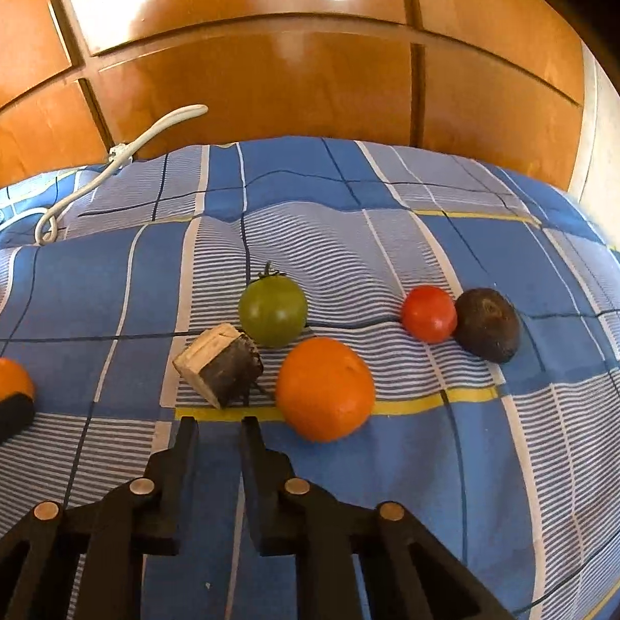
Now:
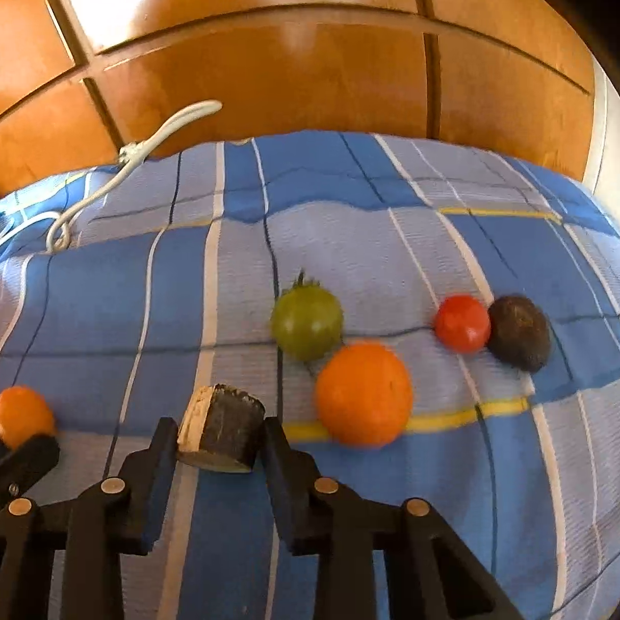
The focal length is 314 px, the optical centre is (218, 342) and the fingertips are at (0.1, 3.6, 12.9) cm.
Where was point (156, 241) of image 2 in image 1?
[137, 235]
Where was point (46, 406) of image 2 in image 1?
[26, 375]
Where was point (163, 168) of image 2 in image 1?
[150, 168]
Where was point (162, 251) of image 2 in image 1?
[143, 245]
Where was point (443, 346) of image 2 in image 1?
[409, 335]
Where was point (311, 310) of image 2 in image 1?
[276, 299]
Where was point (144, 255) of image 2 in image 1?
[125, 248]
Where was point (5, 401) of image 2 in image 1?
out of view
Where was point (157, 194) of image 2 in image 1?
[143, 192]
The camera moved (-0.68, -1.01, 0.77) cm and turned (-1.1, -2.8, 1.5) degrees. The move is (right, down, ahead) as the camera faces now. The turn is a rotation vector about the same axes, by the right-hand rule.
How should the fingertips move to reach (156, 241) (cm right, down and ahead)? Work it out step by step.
Match in image 1: (137, 235)
Lens distortion: too large to triangulate
Estimated depth ≈ 21.0 cm
Right of the camera ≈ -4.4 cm
Down from the camera ≈ -7.1 cm
Offset = (right, down, depth) - fingertips = (-4.4, -7.1, 21.0) - (0.1, 3.6, 12.9) = (-4.5, -10.7, 8.1) cm
Is that point where the fingertips would close? no
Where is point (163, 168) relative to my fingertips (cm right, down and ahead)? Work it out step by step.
Match in image 1: (150, 168)
Lens distortion: too large to triangulate
Estimated depth ≈ 28.2 cm
Right of the camera ≈ -5.6 cm
Down from the camera ≈ -17.7 cm
Offset = (right, down, depth) - fingertips = (-5.6, -17.7, 28.2) - (0.1, 3.6, 12.9) = (-5.7, -21.3, 15.3) cm
Is that point where the fingertips would close? no
